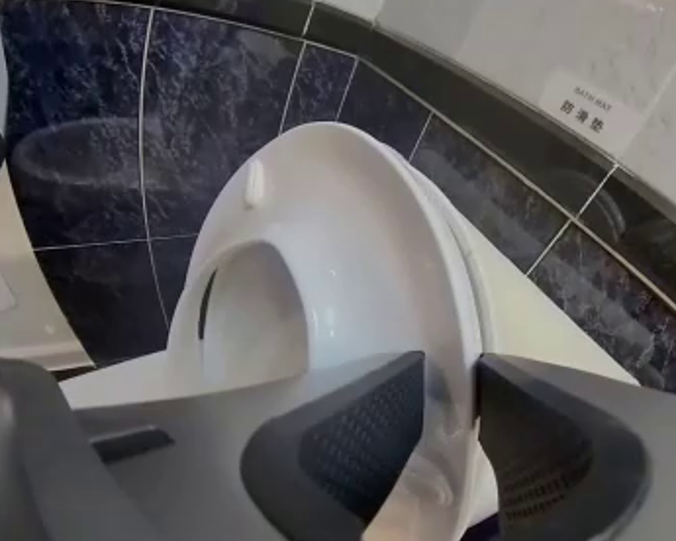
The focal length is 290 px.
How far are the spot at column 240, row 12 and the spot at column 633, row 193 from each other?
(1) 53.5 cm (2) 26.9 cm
(1)
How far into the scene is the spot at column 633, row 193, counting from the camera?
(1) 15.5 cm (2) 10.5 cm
(1)
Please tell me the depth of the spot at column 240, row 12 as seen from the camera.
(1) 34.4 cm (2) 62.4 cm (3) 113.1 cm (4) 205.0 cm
(1)
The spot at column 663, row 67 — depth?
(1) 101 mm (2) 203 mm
(1)
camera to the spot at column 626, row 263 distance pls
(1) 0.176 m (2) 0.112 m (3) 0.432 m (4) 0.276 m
(1)
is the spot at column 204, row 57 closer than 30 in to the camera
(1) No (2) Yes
(2)
